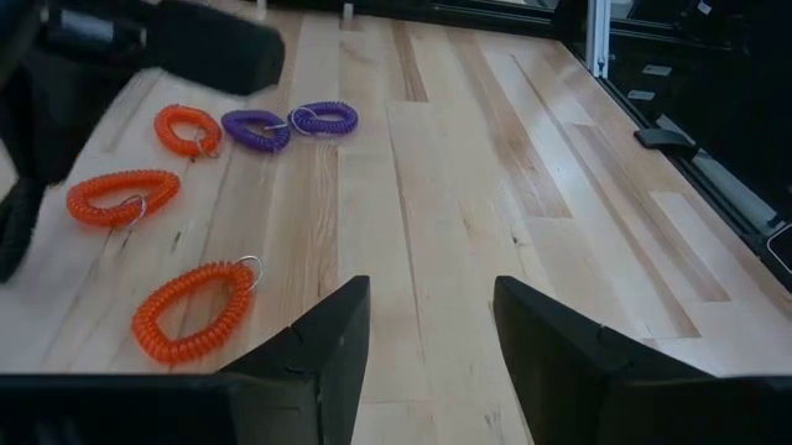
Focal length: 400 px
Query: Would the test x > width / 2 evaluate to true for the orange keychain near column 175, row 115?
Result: No.
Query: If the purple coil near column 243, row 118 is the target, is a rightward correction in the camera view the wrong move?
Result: Yes.
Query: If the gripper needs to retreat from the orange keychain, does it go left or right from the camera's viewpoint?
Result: Right.
